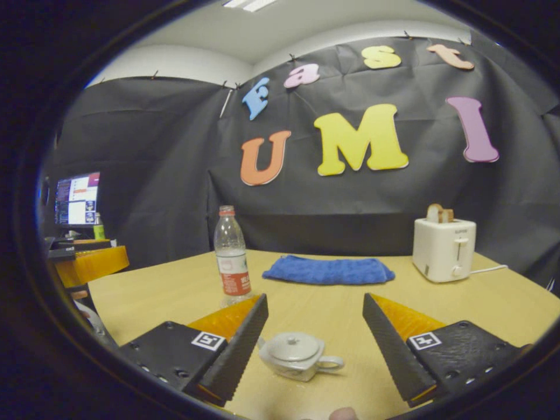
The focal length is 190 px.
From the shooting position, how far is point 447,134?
0.37 metres

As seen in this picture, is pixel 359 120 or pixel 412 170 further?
pixel 359 120

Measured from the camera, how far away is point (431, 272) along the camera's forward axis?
297mm

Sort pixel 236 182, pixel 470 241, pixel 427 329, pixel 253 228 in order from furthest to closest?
pixel 236 182, pixel 253 228, pixel 470 241, pixel 427 329

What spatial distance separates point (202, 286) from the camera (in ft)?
1.43

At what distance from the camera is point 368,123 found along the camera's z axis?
573 mm

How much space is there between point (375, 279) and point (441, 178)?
0.42 metres

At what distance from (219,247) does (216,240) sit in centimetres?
1.8

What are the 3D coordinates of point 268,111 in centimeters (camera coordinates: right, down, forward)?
(-9.3, -63.5, 92.8)

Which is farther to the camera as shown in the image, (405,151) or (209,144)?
(209,144)

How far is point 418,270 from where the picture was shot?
38.9cm

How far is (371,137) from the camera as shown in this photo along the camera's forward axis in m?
0.57

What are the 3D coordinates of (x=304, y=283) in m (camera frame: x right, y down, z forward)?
(0.056, 0.213, 0.438)

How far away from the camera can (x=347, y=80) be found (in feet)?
2.06

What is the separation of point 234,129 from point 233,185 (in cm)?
45.9

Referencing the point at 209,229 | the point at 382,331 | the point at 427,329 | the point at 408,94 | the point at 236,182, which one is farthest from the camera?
the point at 209,229

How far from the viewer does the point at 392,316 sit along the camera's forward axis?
8.4cm

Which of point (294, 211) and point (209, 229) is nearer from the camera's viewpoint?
point (294, 211)

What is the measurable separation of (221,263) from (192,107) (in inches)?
53.50

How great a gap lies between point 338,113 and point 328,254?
0.67 meters

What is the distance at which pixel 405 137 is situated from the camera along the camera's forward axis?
485 mm

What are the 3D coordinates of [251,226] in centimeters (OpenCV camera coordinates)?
(-14.3, 9.3, 91.6)

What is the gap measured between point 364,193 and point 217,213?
82.7 cm
